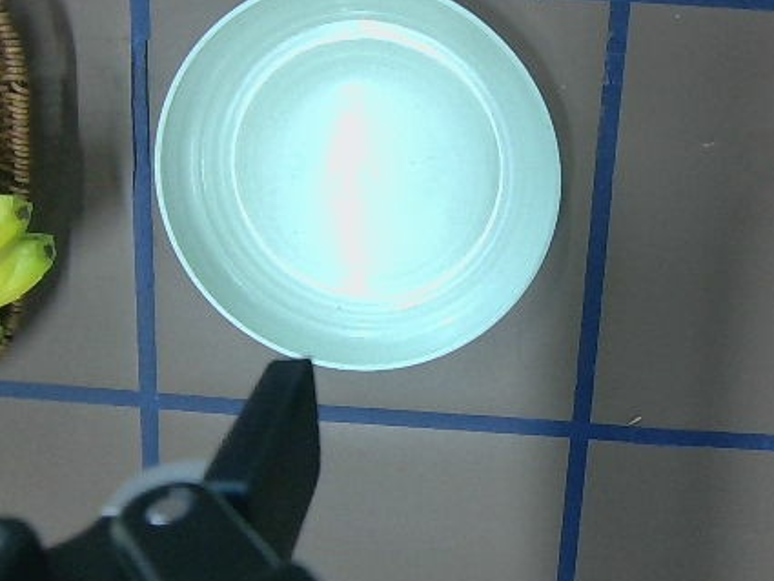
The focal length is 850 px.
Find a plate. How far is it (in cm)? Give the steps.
Pixel: (359, 157)
Edge pixels: (155, 172), (560, 172)
Size in the image = 560 - 155 = 405 px
Real size ~ 19.8 cm
Depth = focal length * real size / size in the image = 850 * 19.8 / 405 = 41.6 cm
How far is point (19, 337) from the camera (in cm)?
46.6
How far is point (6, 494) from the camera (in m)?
0.488
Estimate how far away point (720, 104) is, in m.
0.428
